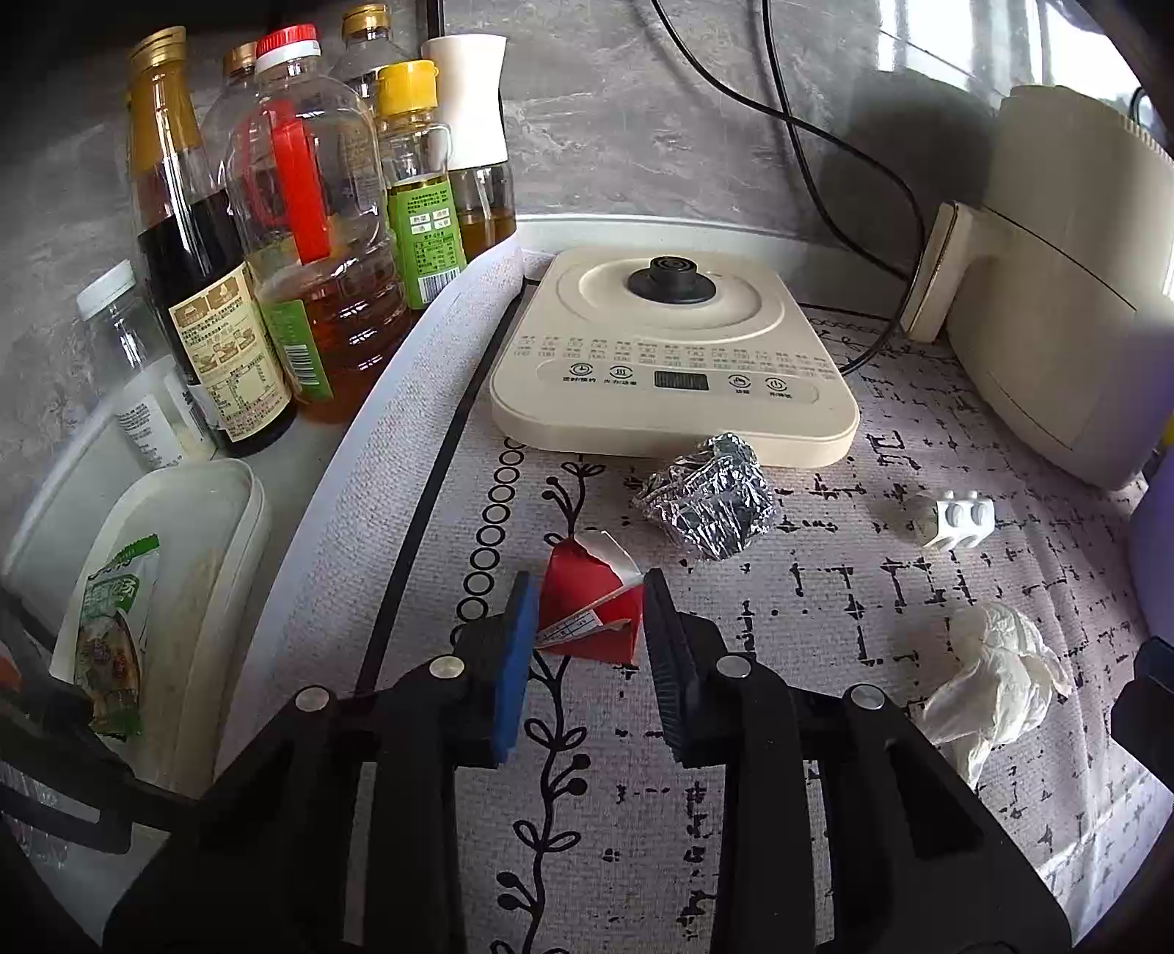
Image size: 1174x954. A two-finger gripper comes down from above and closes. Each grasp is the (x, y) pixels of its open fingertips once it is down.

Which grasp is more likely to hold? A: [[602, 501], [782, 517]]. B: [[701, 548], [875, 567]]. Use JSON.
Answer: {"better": "A", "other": "finger_hits_object"}

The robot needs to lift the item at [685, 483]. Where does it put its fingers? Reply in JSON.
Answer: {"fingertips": [[610, 500], [786, 546]]}

